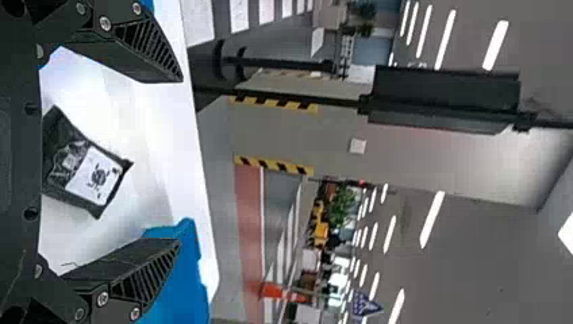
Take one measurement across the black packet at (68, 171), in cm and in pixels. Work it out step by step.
Real size ≈ 7.2 cm
Endpoints: (50, 196), (91, 141)
Size in pixels = √((91 − 50)² + (196 − 141)²) = 69 px
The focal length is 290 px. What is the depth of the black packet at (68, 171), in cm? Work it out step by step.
Distance from the camera = focal length × real size / size in pixels = 290 × 7.2 / 69 = 30.3 cm
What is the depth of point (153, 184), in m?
0.517
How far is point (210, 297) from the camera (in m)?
0.826
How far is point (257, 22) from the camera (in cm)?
290.1
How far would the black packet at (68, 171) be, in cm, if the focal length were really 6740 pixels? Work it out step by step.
Distance from the camera = focal length × real size / size in pixels = 6740 × 7.2 / 69 = 703.3 cm
